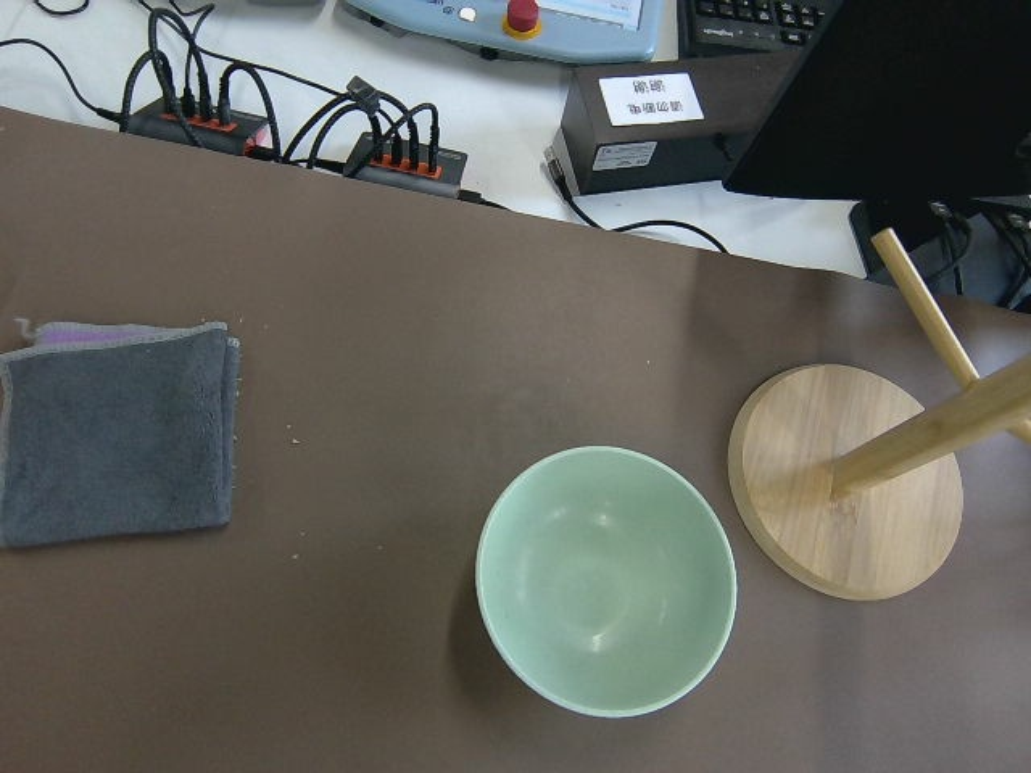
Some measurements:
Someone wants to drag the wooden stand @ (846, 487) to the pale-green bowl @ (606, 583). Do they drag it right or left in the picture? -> Left
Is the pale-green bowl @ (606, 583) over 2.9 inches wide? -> Yes
